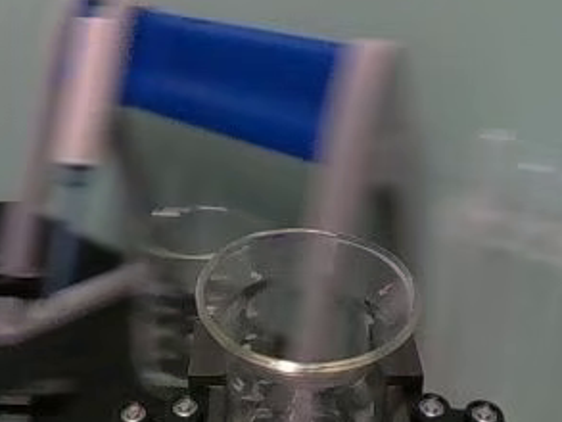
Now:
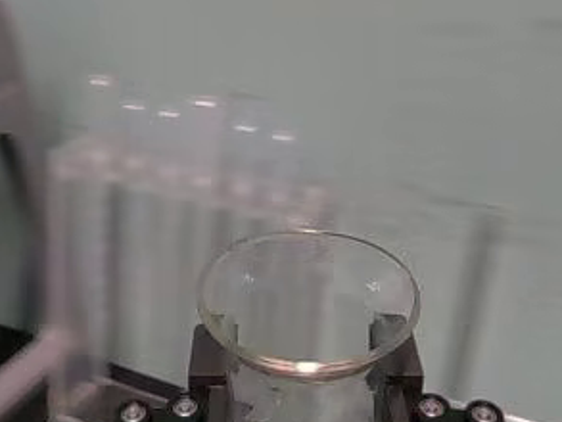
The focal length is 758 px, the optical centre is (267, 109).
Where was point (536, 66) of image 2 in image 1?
out of view
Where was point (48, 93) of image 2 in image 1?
[416, 141]
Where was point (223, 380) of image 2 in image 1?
on the gripper
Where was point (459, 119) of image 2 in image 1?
out of view
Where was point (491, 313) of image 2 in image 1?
out of view
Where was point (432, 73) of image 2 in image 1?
out of view
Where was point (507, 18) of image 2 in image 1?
out of view
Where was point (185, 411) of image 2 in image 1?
on the gripper
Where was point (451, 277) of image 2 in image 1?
out of view
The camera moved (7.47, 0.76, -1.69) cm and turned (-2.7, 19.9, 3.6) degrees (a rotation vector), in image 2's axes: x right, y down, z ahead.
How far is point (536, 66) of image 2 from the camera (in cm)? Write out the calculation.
Same point in image 1: out of view, so can't triangulate
Depth by eye ≈ 39.4 cm
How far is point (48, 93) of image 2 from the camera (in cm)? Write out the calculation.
Same point in image 1: (416, 141)
Lens distortion: small
Corrected for the turn = (416, 141) rotated by (2.7, -19.9, -3.6) degrees = (151, 104)
Disparity in x = 151 - 48 = 103 px
Pixels from centre = 151 - 267 = -116 px
Depth = (focal length * move right - pixels from centre * move ahead) / disparity = (758 * 7.47 - (-116) * (-1.69)) / 103 = (5662.26 - 196.04) / 103 = 5466.22 / 103 = 53.1 cm
